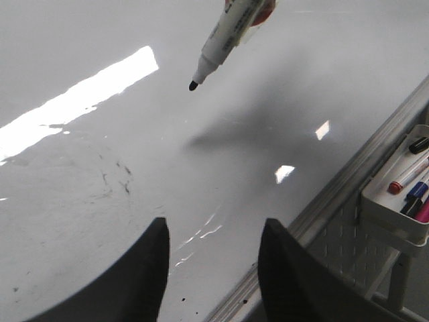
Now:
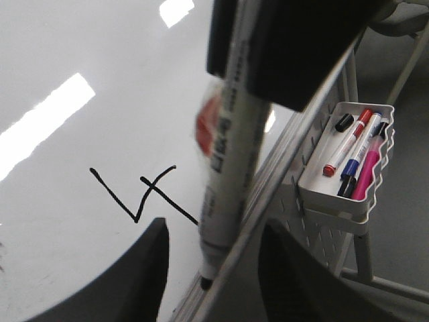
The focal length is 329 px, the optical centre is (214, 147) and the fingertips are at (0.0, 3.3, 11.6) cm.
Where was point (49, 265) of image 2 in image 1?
[163, 199]
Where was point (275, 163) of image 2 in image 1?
[360, 164]
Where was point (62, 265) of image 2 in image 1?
[172, 201]
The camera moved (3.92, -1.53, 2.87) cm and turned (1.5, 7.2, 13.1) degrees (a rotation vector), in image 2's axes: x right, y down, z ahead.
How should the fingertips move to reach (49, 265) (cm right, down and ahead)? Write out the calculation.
Same point in image 1: (163, 199)
Lens distortion: small
Without the rotation = (163, 199) rotated by (-1.5, -7.2, -13.1) degrees = (134, 225)
Parallax in x = 134 - 49 = 85 px
Pixels from centre = 134 - 214 = -80 px
Depth = (focal length · move right - pixels from centre · move ahead) / parallax = (329 · 3.92 - (-80) · 2.87) / 85 = (1289.68 - (-229.6)) / 85 = 1519.28 / 85 = 17.9 cm
Right of the camera ≈ -8.8 cm
Down from the camera ≈ 6.3 cm
From the fingertips = (right, down, depth) - fingertips = (-8.8, 6.3, 17.9) - (0.0, 3.3, 11.6) = (-8.8, 3.0, 6.3) cm
If I closed now, would that point be between the fingertips? no
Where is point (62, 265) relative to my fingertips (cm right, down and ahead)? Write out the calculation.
Same point in image 1: (172, 201)
Lens distortion: small
Without the rotation = (172, 201) rotated by (-1.5, -7.2, -13.1) degrees = (144, 224)
Parallax in x = 144 - 62 = 82 px
Pixels from centre = 144 - 214 = -70 px
Depth = (focal length · move right - pixels from centre · move ahead) / parallax = (329 · 3.92 - (-70) · 2.87) / 82 = (1289.68 - (-200.9)) / 82 = 1490.58 / 82 = 18.2 cm
Right of the camera ≈ -8.3 cm
Down from the camera ≈ 6.4 cm
From the fingertips = (right, down, depth) - fingertips = (-8.3, 6.4, 18.2) - (0.0, 3.3, 11.6) = (-8.3, 3.1, 6.6) cm
If I closed now, would that point be between the fingertips? no
